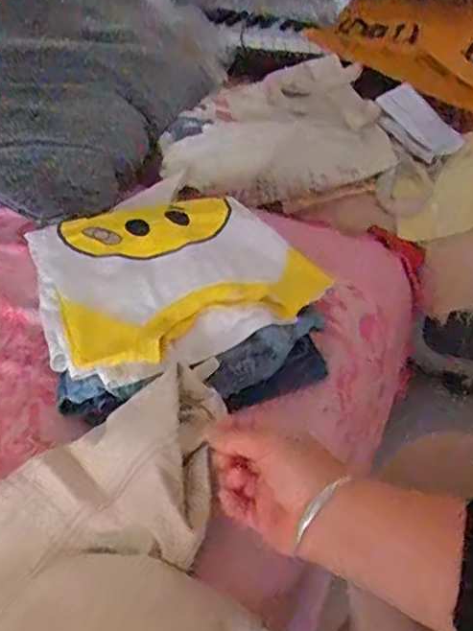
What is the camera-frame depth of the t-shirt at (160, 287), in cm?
62.6
